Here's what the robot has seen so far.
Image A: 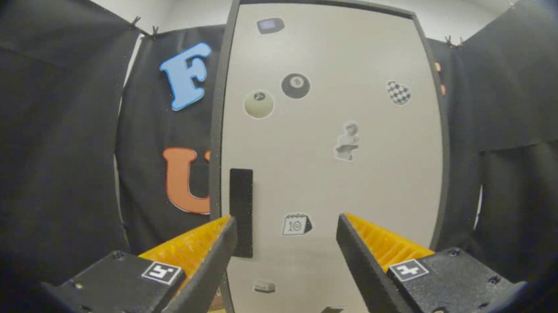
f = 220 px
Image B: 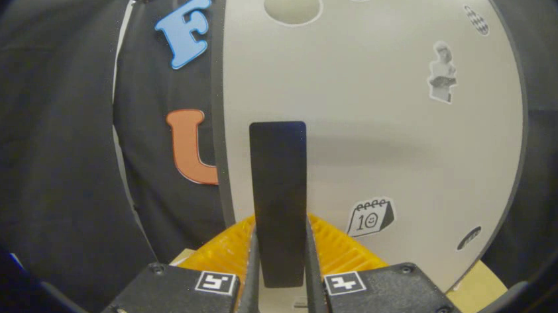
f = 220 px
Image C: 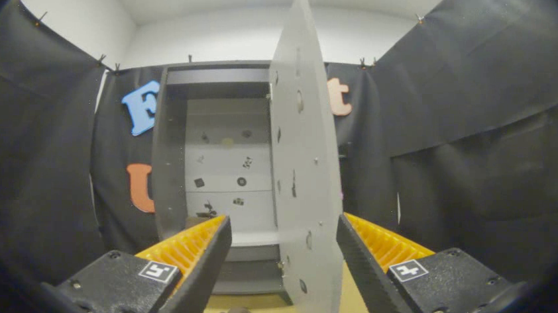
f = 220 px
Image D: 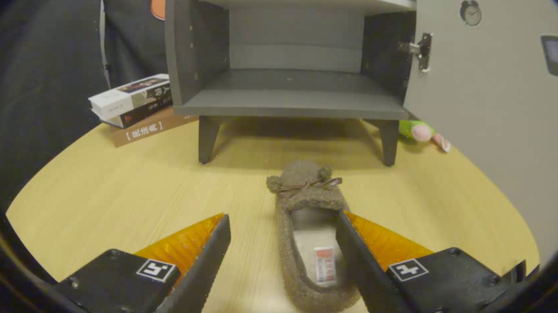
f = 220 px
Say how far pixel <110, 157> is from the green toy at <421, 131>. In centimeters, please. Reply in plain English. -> Best guess: 65.5 cm.
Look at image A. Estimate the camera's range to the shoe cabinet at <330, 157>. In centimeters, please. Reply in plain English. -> 29.3 cm, roughly.
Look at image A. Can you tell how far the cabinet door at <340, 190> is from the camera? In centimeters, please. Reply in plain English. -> Maybe 29.1 cm.
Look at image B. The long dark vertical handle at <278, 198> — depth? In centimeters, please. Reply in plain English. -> Around 13.6 cm.
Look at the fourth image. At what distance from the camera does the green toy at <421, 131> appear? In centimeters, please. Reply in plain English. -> About 38.0 cm from the camera.
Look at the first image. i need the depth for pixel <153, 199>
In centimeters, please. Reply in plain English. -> That's 103.6 cm.
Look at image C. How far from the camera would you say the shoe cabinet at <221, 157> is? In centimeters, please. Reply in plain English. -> I'd estimate 88.1 cm.
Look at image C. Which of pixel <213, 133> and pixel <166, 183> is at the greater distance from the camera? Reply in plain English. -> Pixel <213, 133> is the farther one.
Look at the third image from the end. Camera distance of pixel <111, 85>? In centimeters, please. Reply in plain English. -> Estimated at 81.7 cm.
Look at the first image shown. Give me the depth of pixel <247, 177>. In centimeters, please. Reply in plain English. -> Roughly 29.6 cm.
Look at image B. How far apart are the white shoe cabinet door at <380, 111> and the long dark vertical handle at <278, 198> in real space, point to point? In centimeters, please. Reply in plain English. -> ~10.9 cm
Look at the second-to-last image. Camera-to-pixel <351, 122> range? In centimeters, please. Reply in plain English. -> Estimated at 122.3 cm.
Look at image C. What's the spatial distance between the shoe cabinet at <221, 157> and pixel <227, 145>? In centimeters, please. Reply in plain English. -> 6.7 cm or so.
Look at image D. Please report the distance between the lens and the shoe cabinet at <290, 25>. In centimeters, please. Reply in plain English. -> Close to 44.9 cm.
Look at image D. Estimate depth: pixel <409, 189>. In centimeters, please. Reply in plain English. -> That's 31.9 cm.
